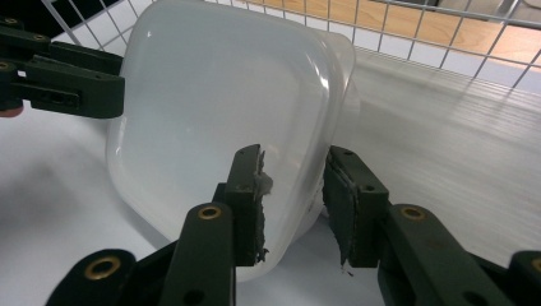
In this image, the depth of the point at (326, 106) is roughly 102 millimeters.
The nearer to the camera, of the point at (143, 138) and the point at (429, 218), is the point at (429, 218).
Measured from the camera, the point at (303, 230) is 170 millimeters away.
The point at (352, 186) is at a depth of 78 millimeters.
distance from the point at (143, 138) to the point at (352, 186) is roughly 142 millimeters
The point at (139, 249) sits 177 millimeters from the camera.
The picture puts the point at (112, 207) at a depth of 199 millimeters.
